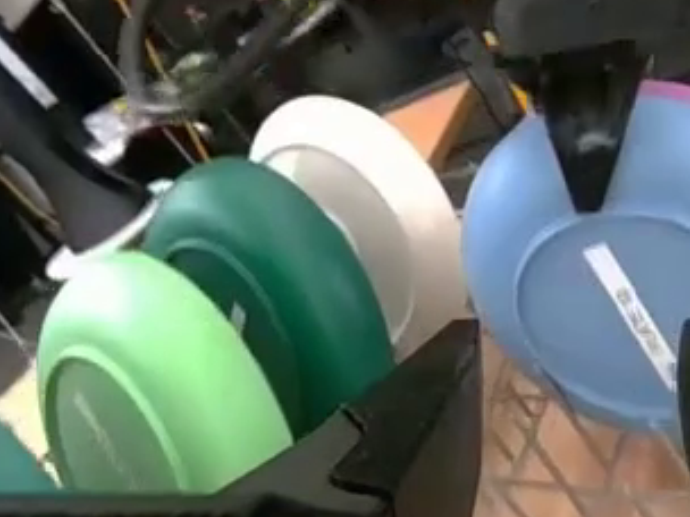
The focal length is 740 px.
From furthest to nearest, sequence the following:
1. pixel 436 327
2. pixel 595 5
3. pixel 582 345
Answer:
pixel 436 327 → pixel 582 345 → pixel 595 5

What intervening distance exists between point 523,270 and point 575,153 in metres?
0.079

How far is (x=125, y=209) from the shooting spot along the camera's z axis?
206.9 centimetres

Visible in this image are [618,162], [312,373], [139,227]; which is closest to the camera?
[618,162]

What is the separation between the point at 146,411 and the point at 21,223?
13.058 feet

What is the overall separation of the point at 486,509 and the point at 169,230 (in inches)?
10.82

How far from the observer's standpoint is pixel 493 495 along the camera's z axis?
49.1 cm

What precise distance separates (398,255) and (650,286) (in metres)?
0.225

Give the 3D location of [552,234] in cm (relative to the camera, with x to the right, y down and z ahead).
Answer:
(9.4, -1.1, 32.2)

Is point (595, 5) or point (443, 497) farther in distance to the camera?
point (595, 5)

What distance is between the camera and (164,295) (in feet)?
1.335

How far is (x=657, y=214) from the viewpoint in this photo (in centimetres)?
28.8

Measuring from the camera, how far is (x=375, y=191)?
502 millimetres

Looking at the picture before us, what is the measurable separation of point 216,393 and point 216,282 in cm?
9.7

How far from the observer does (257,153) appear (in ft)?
1.860

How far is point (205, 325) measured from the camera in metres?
0.395

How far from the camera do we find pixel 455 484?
8.4 cm

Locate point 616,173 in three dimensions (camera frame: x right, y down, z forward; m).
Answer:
(0.112, -0.035, 0.289)

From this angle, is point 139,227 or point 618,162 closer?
point 618,162

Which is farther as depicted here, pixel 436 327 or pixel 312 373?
pixel 436 327

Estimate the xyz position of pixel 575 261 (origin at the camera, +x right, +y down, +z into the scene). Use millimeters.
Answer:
(106, 2, 325)

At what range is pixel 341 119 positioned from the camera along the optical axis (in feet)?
1.678

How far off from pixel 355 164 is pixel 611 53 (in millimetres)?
266
